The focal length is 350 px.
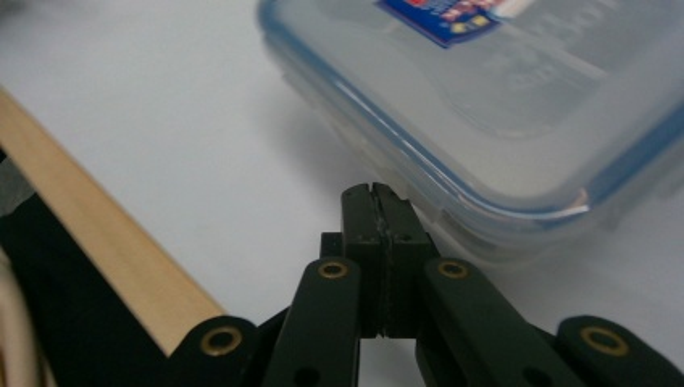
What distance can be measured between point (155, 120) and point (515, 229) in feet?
0.634

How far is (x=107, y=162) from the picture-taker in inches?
7.77

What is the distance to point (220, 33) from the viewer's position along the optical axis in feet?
0.718

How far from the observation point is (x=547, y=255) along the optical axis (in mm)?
107

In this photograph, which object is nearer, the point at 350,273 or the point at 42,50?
the point at 350,273

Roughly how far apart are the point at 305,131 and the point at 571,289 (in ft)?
0.412

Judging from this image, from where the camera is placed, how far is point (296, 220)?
15.4 centimetres

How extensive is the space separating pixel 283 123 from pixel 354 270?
0.122 m

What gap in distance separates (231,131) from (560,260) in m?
0.155

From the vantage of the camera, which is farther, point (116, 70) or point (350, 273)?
point (116, 70)

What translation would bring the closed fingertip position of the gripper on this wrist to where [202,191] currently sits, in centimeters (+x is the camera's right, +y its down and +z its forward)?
(-7.6, -1.0, 5.7)

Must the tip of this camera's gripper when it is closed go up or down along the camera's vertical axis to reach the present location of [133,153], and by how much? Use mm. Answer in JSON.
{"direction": "up", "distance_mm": 31}

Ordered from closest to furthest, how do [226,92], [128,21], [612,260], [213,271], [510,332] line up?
[510,332] < [612,260] < [213,271] < [226,92] < [128,21]

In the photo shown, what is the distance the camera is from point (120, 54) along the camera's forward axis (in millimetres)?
239

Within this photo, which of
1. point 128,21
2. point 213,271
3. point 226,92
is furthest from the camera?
point 128,21

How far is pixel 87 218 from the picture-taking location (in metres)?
0.189

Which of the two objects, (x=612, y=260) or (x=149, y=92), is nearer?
(x=612, y=260)

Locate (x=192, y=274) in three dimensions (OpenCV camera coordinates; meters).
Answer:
(-0.066, 0.036, 0.156)

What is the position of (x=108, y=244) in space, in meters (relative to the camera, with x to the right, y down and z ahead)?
(-0.119, 0.026, 0.179)

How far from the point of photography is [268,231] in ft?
0.505

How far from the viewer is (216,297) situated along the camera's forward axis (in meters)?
0.149

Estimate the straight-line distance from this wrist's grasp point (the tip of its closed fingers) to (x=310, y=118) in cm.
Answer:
8.2

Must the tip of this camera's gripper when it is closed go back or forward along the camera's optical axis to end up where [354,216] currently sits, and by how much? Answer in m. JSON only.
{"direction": "back", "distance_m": 0.025}

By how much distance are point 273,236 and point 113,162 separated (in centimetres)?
11.3

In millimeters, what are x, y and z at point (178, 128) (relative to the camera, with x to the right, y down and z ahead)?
(-89, -37, 192)

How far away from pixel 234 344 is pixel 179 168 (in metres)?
0.145

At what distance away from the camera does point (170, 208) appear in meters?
0.171
